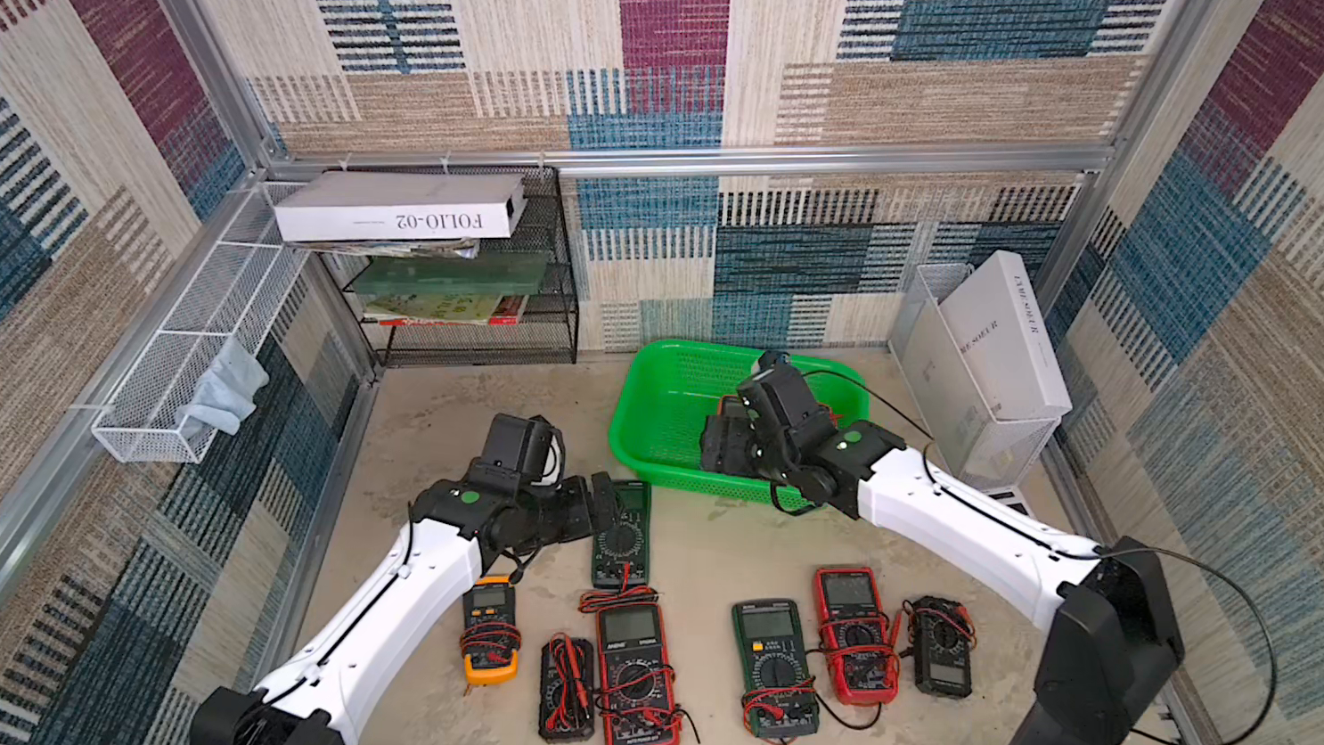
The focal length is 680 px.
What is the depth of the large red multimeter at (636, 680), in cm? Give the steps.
Physical size ≈ 9.5 cm
Opposite edges: (597, 685), (674, 676)
Size in pixels = sqrt((674 - 597)^2 + (685 - 676)^2) = 78 px
Depth = focal length * physical size / size in pixels = 680 * 9.5 / 78 = 82.8 cm
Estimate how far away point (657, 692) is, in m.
0.82
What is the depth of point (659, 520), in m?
1.02
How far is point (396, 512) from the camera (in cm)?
103.5
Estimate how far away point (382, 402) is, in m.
1.18
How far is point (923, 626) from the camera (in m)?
0.86
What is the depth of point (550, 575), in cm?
96.3
